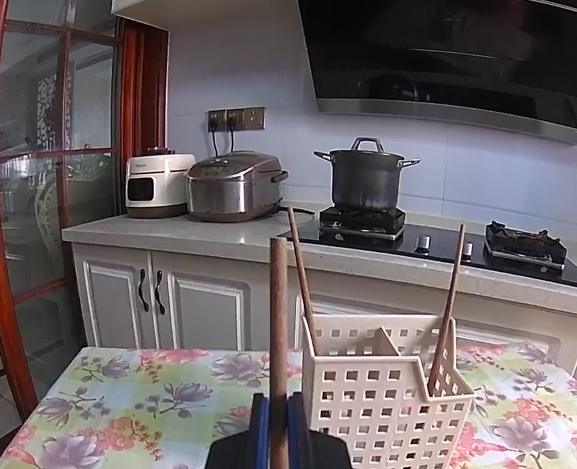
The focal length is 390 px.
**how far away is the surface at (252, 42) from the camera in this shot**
Around 1444 mm.

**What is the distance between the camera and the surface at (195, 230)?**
Around 1082 mm.

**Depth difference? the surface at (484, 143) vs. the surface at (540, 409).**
Around 771 mm.

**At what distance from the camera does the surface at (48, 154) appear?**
Around 1254 mm.

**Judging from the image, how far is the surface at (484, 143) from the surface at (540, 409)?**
Around 998 mm.

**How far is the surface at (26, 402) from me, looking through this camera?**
Around 1117 mm.

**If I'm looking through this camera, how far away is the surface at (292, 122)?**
Around 1441 mm.

